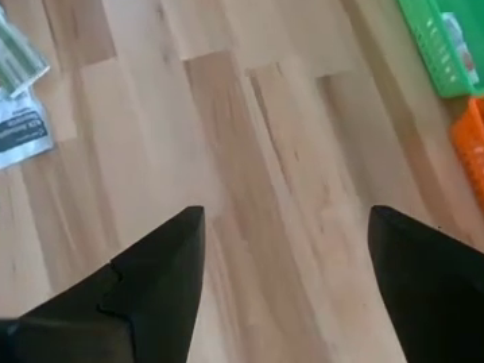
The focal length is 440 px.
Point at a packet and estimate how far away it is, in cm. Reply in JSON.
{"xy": [8, 118], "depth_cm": 31.0}
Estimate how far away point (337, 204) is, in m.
0.313
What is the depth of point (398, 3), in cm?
34.5
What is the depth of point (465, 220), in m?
0.314
